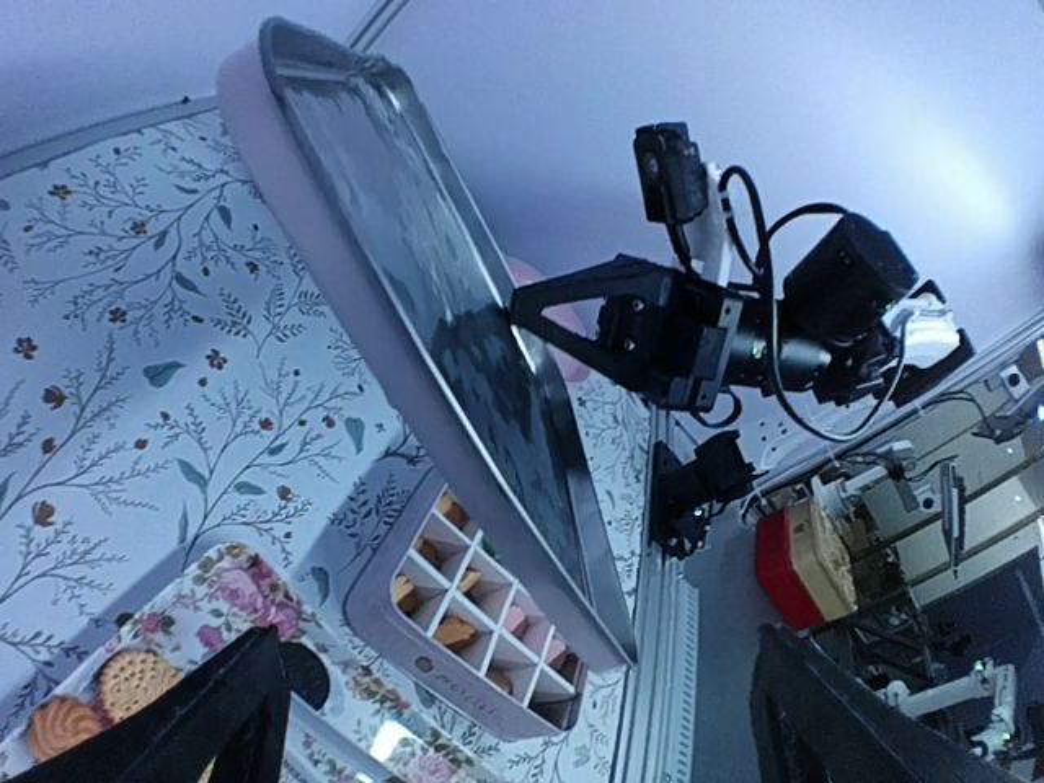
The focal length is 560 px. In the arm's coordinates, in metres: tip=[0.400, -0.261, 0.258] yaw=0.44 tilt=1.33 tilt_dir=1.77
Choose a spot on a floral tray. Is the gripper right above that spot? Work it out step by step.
Floral tray: at (230, 594)
Going straight down, the gripper lands at: (188, 722)
Gap right in the picture ≈ 0.007 m
Gap up in the picture ≈ 0.082 m
Picture right, in the arm's axes = (cos(yaw), sin(yaw)) = (cos(0.44), sin(0.44)) = (0.905, 0.426)
Picture up, in the arm's axes = (-sin(yaw), cos(yaw)) = (-0.426, 0.905)
Move = gap right × picture right + gap up × picture up = 0.007 × (0.905, 0.426) + 0.082 × (-0.426, 0.905) = (-0.029, 0.077) m
Goal = tip + move = (0.400, -0.261) + (-0.029, 0.077) = (0.371, -0.184) m
Distance to move = √((-0.029)² + 0.077²) = 0.082 m
Lined up (within 0.02 m)? 0.082 ≥ 0.02, so no
